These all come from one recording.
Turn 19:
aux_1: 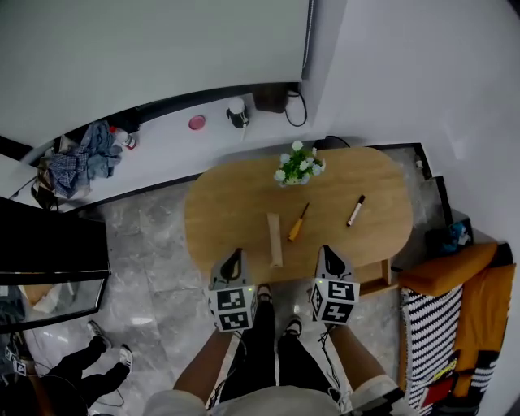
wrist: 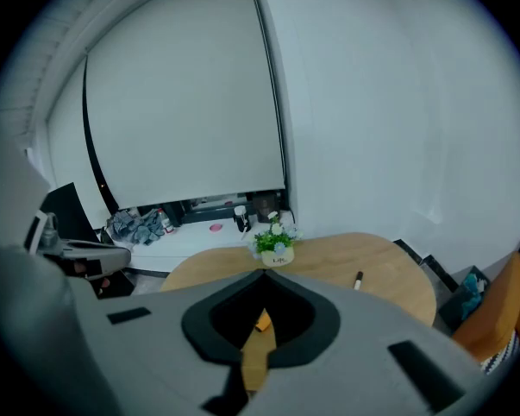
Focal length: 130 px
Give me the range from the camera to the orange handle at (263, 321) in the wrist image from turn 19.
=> 10.7 in
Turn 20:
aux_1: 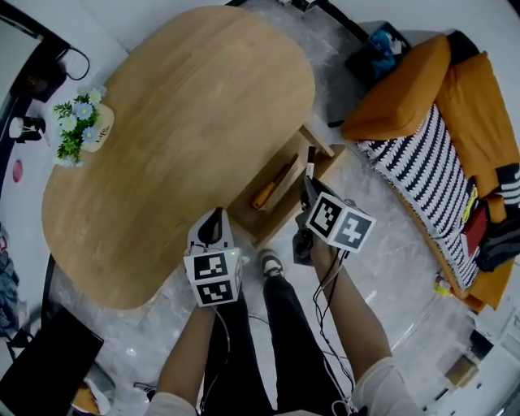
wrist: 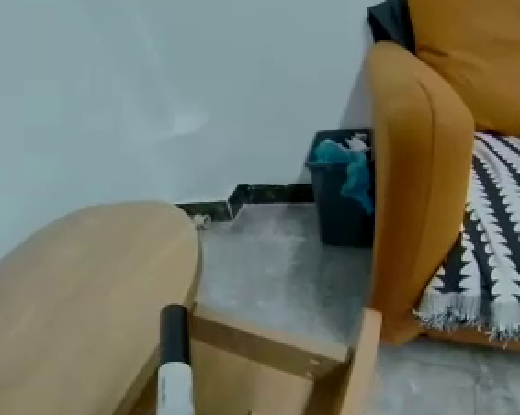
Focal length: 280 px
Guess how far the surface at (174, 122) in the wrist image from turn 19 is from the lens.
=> 23.6 in
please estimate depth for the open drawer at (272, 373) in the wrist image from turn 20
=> 10.3 in
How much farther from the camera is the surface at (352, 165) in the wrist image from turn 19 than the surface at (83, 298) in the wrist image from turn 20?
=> 10.9 in
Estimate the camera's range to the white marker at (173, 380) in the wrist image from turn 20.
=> 3.9 in
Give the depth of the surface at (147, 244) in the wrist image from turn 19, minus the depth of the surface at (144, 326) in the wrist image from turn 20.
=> 23.8 in
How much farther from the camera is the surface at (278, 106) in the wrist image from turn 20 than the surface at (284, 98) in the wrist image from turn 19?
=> 19.9 in
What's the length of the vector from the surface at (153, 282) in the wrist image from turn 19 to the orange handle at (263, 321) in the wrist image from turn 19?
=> 58.4 in
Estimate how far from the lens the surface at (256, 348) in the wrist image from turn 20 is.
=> 10.0 in
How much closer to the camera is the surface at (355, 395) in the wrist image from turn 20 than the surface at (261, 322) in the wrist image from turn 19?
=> 3.9 in
